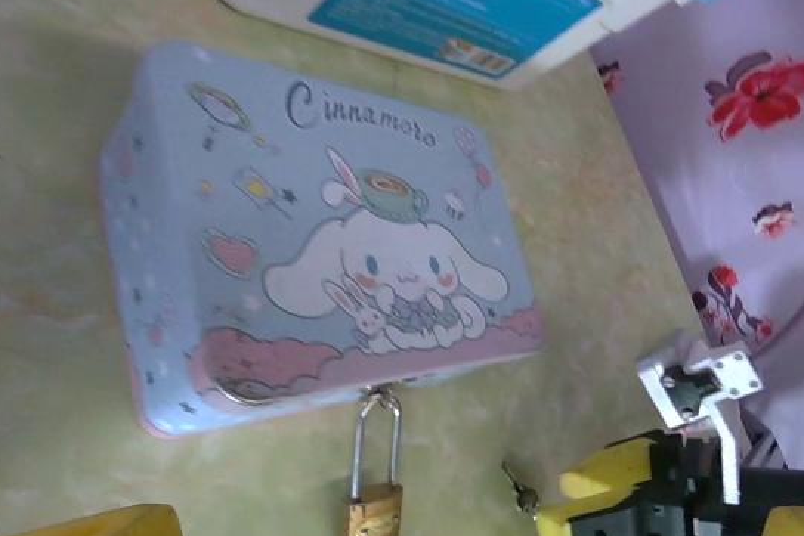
The answer for where the padlock is vertically in the image relative to the storage box near (x=312, y=239) is down.
The gripper lines up with the padlock by moving to the left.
